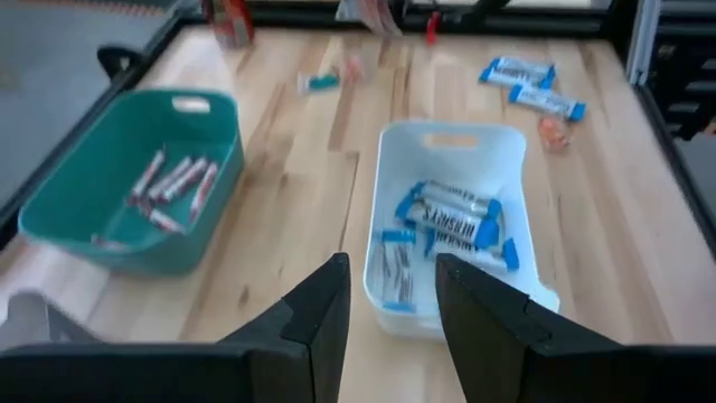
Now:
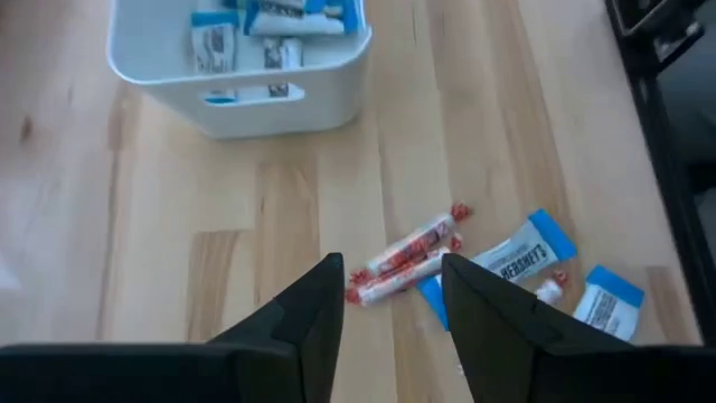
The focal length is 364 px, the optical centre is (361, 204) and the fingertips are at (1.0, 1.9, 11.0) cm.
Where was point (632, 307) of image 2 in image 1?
out of view
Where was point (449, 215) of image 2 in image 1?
out of view
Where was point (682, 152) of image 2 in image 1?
out of view
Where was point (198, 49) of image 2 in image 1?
[391, 263]
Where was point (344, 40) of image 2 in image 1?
[506, 274]
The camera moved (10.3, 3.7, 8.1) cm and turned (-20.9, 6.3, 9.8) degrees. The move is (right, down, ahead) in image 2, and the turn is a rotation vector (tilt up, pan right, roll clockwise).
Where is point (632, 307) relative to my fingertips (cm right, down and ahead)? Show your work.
In image 1: out of view, so can't triangulate
Estimated depth ~ 21.4 cm
Right of the camera ~ 16.2 cm
Down from the camera ~ 6.1 cm
Offset = (right, down, depth) - fingertips = (16.2, 6.1, 21.4) - (1.0, 1.9, 11.0) = (15.2, 4.2, 10.4) cm
Between the fingers? no
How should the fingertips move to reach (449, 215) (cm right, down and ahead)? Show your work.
In image 1: out of view, so can't triangulate
Estimated depth ~ 23.1 cm
Right of the camera = (x - centre x) * depth / focal length = (449 - 361) * 23.1 / 364 = 5.6 cm
Down from the camera = (y - centre y) * depth / focal length = (215 - 204) * 23.1 / 364 = 0.7 cm
Offset = (right, down, depth) - fingertips = (5.6, 0.7, 23.1) - (1.0, 1.9, 11.0) = (4.6, -1.2, 12.1) cm
Between the fingers? no
